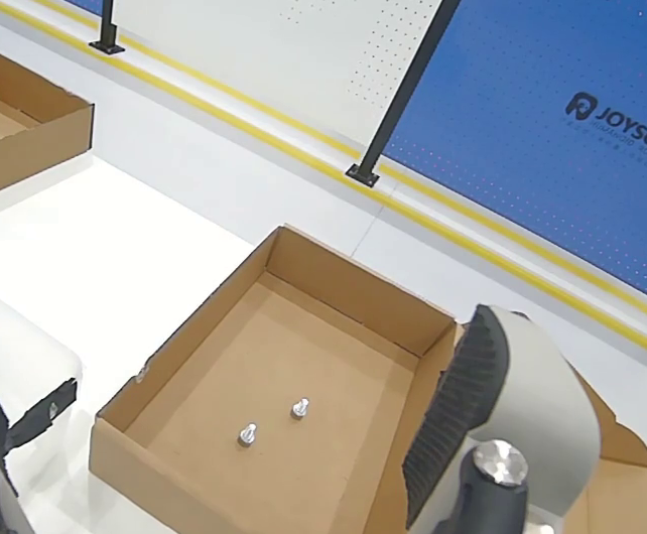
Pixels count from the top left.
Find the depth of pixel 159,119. ~1.89 metres
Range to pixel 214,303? ~0.42 metres
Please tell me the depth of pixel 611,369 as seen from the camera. ~1.75 metres
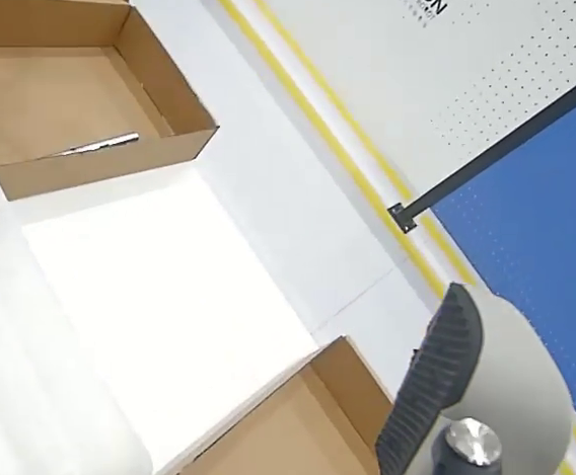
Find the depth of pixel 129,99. ~0.64 metres
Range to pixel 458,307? ~0.10 metres
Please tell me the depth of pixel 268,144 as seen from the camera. ~1.85 metres
